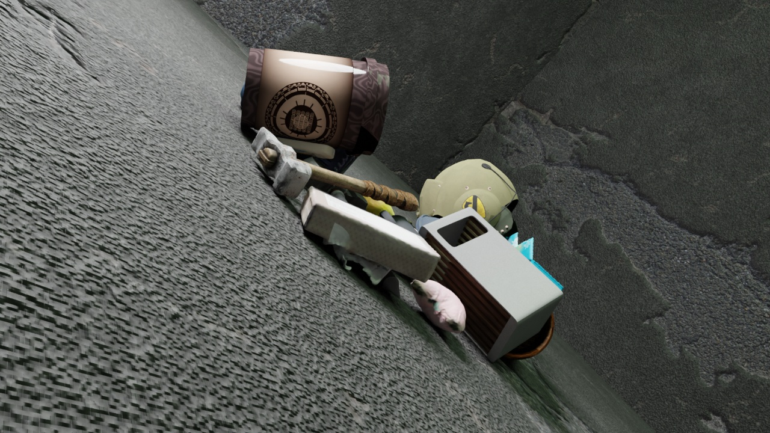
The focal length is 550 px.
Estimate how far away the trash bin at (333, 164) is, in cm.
109.9
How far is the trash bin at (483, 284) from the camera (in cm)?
94.1
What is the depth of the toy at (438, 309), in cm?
80.9
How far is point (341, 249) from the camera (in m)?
0.829
